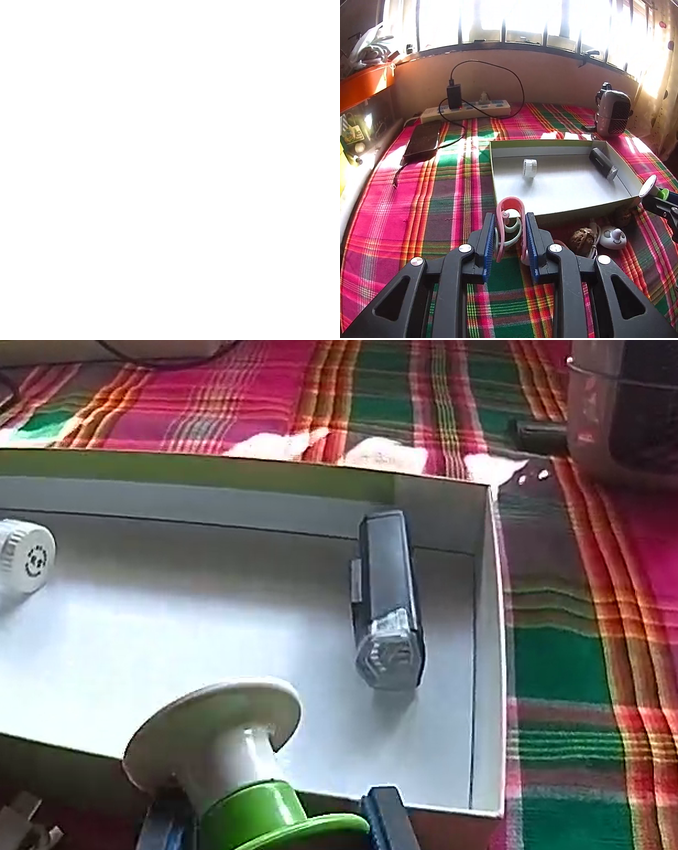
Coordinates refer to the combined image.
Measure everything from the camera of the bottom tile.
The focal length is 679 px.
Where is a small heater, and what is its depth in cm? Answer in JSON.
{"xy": [670, 362], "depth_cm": 25.6}
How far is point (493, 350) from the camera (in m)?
0.45
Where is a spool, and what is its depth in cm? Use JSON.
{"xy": [233, 760], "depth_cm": 11.1}
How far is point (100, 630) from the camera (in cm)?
24.8
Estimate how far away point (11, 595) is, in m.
0.27
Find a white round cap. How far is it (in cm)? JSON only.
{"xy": [17, 553], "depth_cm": 24.8}
